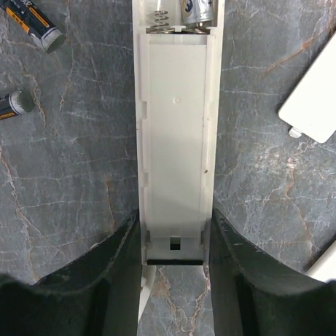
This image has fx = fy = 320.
1. Is the robot's tool lined up with the remote @ (176, 131), allowing 0.024 meters of error?
No.
